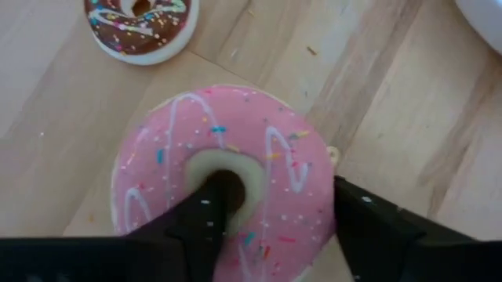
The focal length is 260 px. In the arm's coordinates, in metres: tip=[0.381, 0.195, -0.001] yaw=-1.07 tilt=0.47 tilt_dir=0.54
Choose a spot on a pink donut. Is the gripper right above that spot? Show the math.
Pink donut: at (227, 180)
Spot straight below the gripper: (276, 185)
Gap right in the image ≈ -0.019 m
Gap up in the image ≈ 0.003 m
Image right, in the arm's axes = (cos(yaw), sin(yaw)) = (cos(-1.07), sin(-1.07)) = (0.480, -0.877)
Image up, in the arm's axes = (-sin(yaw), cos(yaw)) = (0.877, 0.480)
Move = gap right × image right + gap up × image up = -0.019 × (0.480, -0.877) + 0.003 × (0.877, 0.480) = (-0.006, 0.018) m
New position = tip + move = (0.381, 0.195) + (-0.006, 0.018) = (0.375, 0.213) m
Distance to move = √((-0.006)² + 0.018²) = 0.019 m
Lined up (within 0.02 m)? 0.019 < 0.02, so yes
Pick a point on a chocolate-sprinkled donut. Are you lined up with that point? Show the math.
Chocolate-sprinkled donut: at (141, 23)
Spot straight below the gripper: (276, 185)
Gap right in the image ≈ -0.054 m
Gap up in the image ≈ 0.064 m
Image right, in the arm's axes = (cos(yaw), sin(yaw)) = (cos(-1.07), sin(-1.07)) = (0.480, -0.877)
Image up, in the arm's axes = (-sin(yaw), cos(yaw)) = (0.877, 0.480)
Move = gap right × image right + gap up × image up = -0.054 × (0.480, -0.877) + 0.064 × (0.877, 0.480) = (0.030, 0.078) m
New position = tip + move = (0.381, 0.195) + (0.030, 0.078) = (0.411, 0.273) m
Distance to move = √(0.030² + 0.078²) = 0.084 m
Lined up (within 0.02 m)? 0.084 ≥ 0.02, so no
